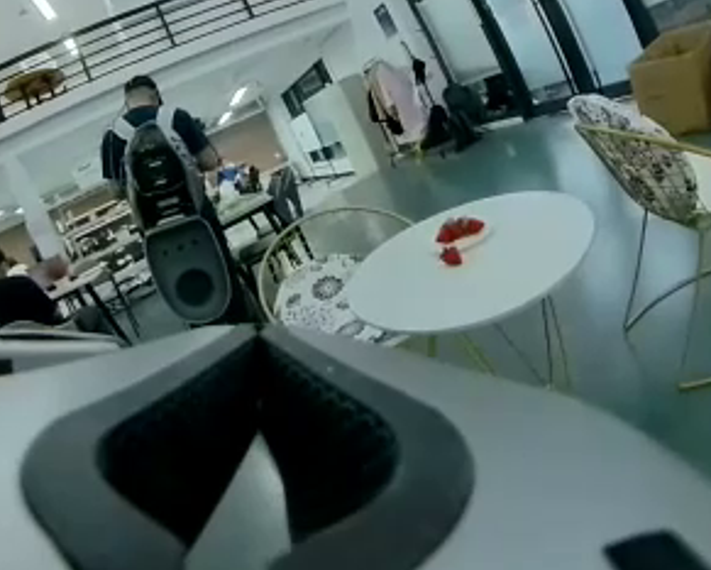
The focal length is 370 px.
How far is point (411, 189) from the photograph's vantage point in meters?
3.97

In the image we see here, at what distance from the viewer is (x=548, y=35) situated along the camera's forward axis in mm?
3145

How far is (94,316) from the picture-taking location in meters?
2.02

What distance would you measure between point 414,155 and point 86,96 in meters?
4.42

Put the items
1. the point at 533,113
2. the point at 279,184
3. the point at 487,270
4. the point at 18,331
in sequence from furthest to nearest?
the point at 533,113, the point at 279,184, the point at 487,270, the point at 18,331

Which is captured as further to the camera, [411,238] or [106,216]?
[106,216]

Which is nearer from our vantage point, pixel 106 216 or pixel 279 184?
pixel 279 184

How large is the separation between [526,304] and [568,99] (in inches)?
161.00

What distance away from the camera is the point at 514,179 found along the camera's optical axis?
2.97 metres

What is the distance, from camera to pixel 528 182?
280.9 centimetres

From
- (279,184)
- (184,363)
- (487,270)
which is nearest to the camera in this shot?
(184,363)

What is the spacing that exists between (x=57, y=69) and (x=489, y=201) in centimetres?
541.4

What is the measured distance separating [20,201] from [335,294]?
182.38 inches

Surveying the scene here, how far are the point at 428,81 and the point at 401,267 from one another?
436.6 cm

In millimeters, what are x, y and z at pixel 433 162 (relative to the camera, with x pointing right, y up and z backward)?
(1000, 1435, -4425)

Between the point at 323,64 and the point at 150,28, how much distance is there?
2.85 metres

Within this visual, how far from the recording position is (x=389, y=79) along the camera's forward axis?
4.26 m

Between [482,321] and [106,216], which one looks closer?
[482,321]

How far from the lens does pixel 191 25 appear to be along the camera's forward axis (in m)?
3.80

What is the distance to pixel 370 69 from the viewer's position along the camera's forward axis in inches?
172.95

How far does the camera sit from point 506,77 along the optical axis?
12.453 ft

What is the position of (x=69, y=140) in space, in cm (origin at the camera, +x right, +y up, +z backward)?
(-364.8, 162.7, -357.0)

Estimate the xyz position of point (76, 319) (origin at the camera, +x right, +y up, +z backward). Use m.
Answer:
(-1.560, -0.307, -1.829)
